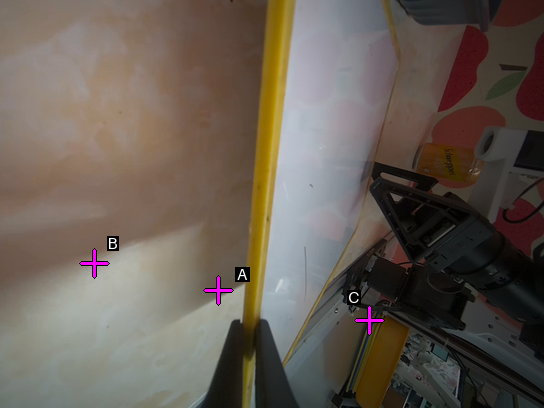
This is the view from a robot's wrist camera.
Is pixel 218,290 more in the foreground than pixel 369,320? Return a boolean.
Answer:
True
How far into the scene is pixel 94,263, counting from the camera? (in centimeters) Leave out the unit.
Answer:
9.3
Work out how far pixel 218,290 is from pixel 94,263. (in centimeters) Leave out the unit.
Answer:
8.8
